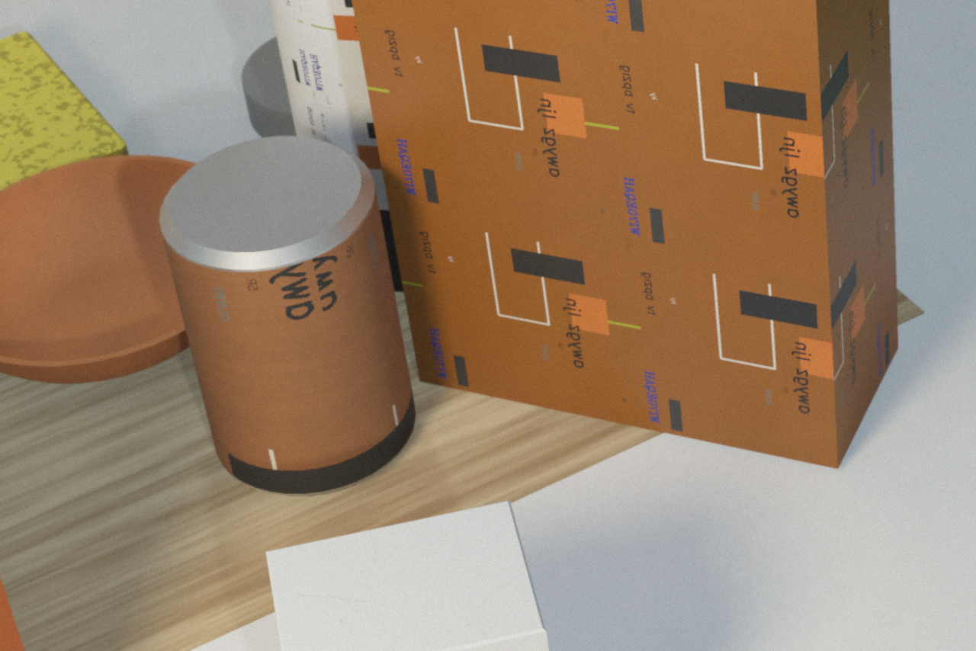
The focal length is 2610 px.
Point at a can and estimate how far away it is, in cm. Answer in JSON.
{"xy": [290, 314], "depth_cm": 86.9}
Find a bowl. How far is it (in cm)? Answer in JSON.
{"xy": [88, 271], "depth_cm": 103.8}
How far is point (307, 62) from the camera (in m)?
0.956
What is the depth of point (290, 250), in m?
0.857
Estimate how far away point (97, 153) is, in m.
1.063
